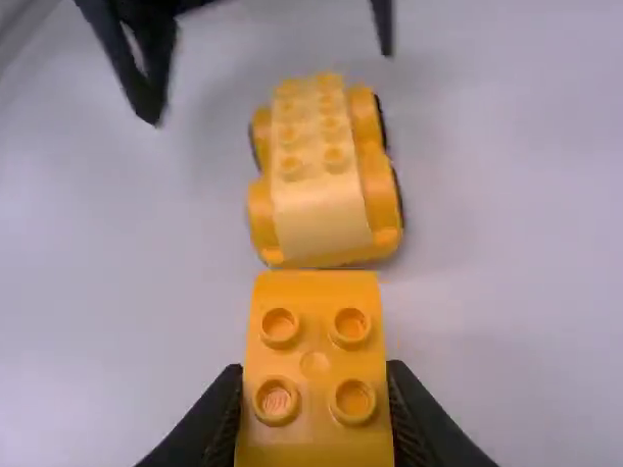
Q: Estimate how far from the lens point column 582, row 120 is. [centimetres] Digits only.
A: 18.2
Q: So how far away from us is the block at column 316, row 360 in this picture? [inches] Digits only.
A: 3.5
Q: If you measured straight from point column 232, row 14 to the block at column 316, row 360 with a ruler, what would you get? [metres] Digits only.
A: 0.319
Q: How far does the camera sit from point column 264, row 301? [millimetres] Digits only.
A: 98
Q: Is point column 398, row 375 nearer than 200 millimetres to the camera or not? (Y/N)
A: Y
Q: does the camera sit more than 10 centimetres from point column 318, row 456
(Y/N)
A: N
